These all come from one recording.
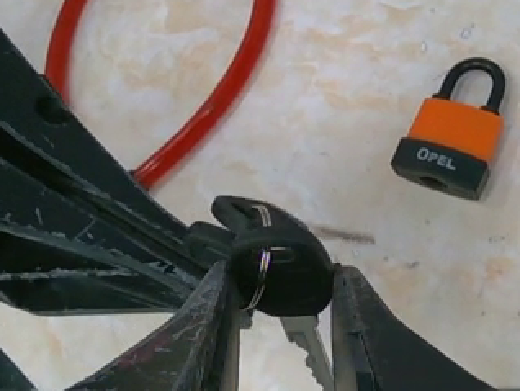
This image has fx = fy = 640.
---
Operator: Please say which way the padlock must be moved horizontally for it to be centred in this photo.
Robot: Left
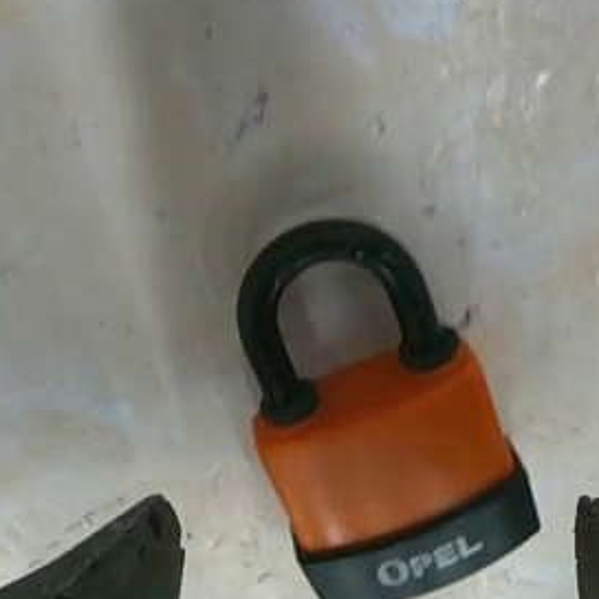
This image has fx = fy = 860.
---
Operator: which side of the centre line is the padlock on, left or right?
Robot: Right
